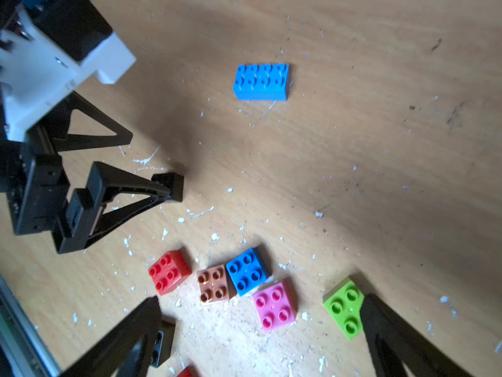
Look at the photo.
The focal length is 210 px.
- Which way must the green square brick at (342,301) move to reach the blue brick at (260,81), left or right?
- left
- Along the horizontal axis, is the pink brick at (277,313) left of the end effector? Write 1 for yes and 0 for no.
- 0
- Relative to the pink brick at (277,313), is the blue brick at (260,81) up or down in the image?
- up
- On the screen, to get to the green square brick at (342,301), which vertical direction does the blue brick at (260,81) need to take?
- down
